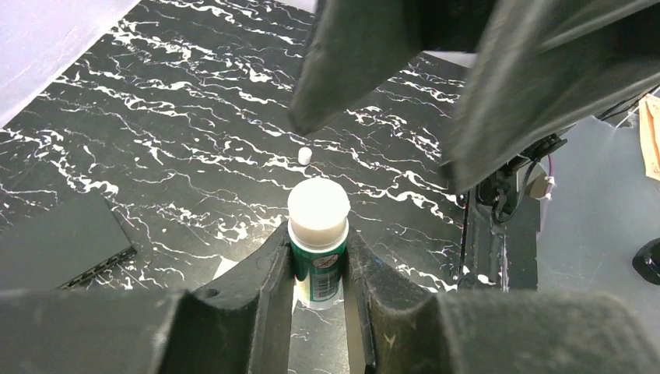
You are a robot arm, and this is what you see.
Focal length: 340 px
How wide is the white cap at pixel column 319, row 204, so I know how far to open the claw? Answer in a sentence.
The breadth of the white cap at pixel column 319, row 204 is about 1.6 cm.

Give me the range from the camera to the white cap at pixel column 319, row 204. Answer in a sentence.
In camera coordinates, the white cap at pixel column 319, row 204 has a depth of 9.6 cm.

